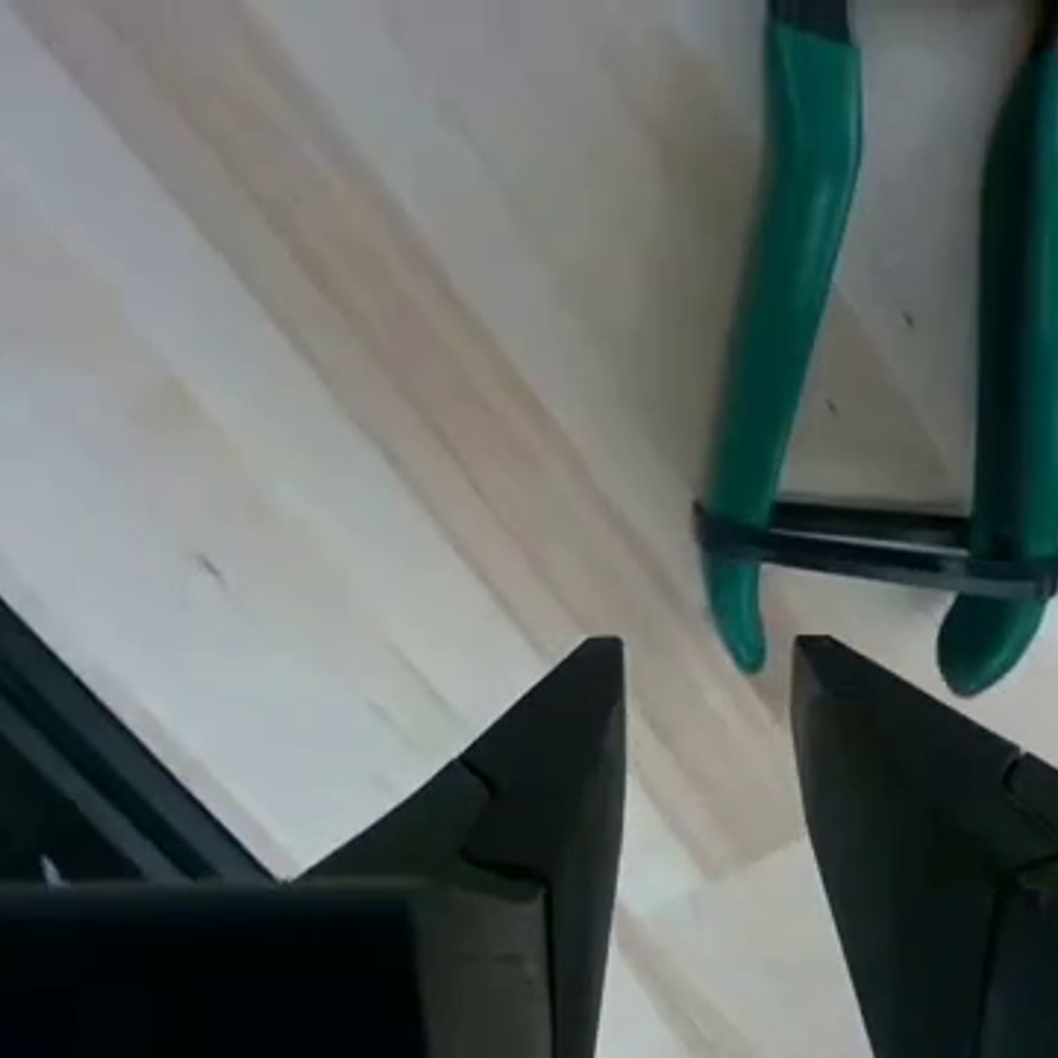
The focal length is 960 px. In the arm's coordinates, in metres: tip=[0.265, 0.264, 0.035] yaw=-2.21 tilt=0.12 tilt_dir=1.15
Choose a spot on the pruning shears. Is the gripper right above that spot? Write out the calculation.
Pruning shears: pixel (1041, 324)
Going straight down, the gripper lands at: (735, 578)
Error right in the image ≈ 0.037 m
Error up in the image ≈ 0.036 m
Image right, in the arm's axes = (cos(yaw), sin(yaw)) = (cos(-2.21), sin(-2.21)) = (-0.597, -0.803)
Image up, in the arm's axes = (-sin(yaw), cos(yaw)) = (0.803, -0.597)
Move = error right * image right + error up * image up = 0.037 * (-0.597, -0.803) + 0.036 * (0.803, -0.597) = (0.007, -0.051) m
Target = tip + move = (0.265, 0.264) + (0.007, -0.051) = (0.272, 0.213) m
Length of the move = sqrt(0.007^2 + (-0.051)^2) = 0.051 m
Lined up (within 0.02 m)? 0.051 >= 0.02, so no
